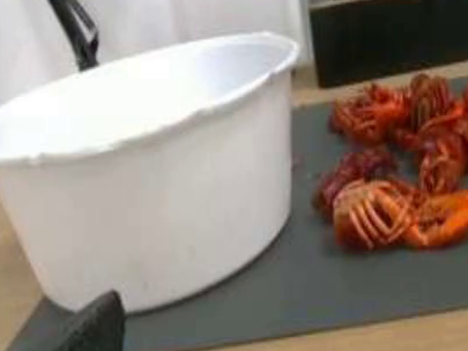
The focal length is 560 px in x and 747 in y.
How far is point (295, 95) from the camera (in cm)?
72.8
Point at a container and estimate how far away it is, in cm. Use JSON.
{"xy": [140, 170], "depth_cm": 31.8}
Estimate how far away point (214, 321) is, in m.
0.343
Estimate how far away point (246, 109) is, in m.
0.339
